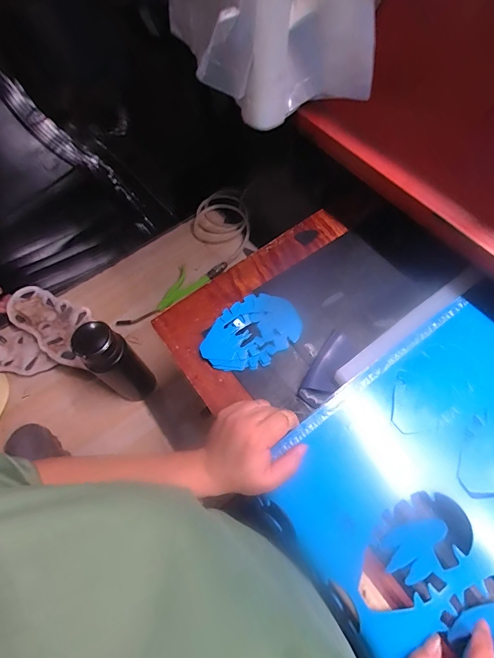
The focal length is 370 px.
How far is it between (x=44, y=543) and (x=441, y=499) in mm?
344

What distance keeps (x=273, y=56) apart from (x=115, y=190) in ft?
2.874

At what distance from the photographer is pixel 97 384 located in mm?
760

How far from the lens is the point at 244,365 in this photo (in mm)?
476

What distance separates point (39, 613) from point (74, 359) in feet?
2.014

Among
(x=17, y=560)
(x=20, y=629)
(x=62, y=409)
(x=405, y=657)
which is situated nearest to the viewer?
(x=20, y=629)

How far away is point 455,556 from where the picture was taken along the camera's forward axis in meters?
0.337

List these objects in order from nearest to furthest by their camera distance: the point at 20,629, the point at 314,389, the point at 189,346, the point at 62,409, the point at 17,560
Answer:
the point at 20,629 < the point at 17,560 < the point at 314,389 < the point at 189,346 < the point at 62,409

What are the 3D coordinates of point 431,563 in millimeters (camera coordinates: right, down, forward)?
(176, 223, 342)

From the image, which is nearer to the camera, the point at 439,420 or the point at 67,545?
the point at 67,545

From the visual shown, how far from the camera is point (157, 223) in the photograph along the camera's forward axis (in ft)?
4.289

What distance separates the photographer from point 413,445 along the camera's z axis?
38.2 centimetres

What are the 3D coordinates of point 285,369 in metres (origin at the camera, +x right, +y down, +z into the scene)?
(0.049, 0.053, 0.471)

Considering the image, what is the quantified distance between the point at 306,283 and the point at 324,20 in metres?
0.291

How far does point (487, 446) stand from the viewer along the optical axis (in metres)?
0.373

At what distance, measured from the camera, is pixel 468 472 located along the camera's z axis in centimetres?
36.3

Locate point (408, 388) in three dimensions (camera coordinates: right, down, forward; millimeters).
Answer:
(181, 67, 406)

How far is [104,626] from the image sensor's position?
0.177 m

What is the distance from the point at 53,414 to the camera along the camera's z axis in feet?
2.476

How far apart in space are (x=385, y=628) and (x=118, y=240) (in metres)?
1.050

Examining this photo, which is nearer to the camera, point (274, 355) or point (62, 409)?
point (274, 355)

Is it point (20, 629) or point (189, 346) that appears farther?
point (189, 346)

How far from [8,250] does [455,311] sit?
3.466ft
